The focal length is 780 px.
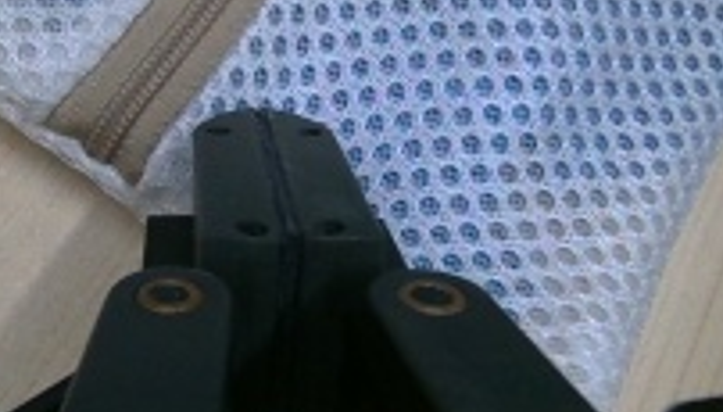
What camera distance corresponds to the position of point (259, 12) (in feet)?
0.34

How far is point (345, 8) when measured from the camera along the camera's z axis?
10.7 cm

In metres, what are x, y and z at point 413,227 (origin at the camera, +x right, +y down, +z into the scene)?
(0.006, 0.003, 0.103)

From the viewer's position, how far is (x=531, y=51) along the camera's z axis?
120mm

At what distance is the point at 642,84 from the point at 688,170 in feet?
0.05

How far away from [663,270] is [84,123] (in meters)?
0.09

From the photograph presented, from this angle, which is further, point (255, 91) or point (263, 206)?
point (255, 91)

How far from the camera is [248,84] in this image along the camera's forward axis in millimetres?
103

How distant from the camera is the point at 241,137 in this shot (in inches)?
3.68

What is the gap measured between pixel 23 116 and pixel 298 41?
0.04 metres

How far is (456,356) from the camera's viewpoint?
0.07 meters

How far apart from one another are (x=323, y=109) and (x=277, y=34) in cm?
1.2

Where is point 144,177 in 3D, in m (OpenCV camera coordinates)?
(-0.029, -0.004, 0.102)

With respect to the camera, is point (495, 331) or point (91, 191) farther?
point (91, 191)

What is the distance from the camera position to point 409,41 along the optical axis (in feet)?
0.35

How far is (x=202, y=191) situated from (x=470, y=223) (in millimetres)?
39

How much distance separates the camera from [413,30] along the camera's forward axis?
108mm

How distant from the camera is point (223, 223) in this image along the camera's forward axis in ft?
0.25

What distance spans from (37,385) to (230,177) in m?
0.04

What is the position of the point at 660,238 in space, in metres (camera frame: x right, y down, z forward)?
(0.042, 0.005, 0.124)
